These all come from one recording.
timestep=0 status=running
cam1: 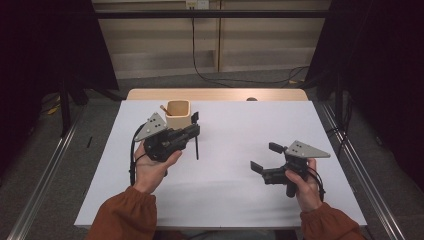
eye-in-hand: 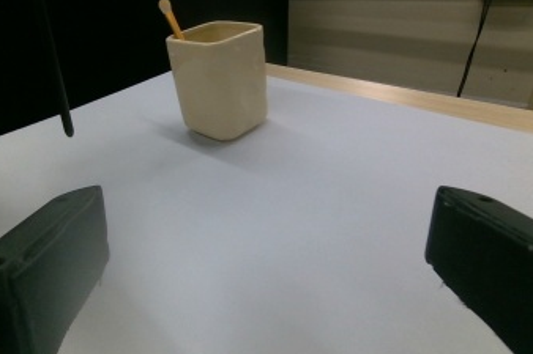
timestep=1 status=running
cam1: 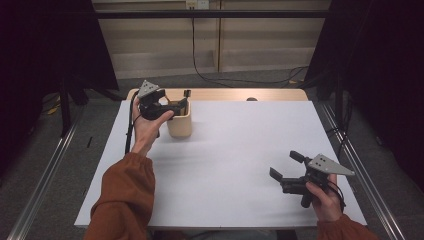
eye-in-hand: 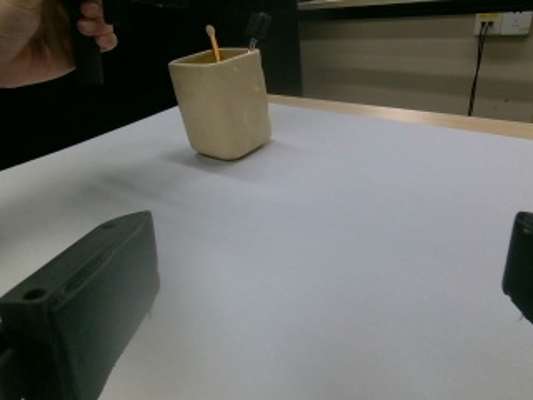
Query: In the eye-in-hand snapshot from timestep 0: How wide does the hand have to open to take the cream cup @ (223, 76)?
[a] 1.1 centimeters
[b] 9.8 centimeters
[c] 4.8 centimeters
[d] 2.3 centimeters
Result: b
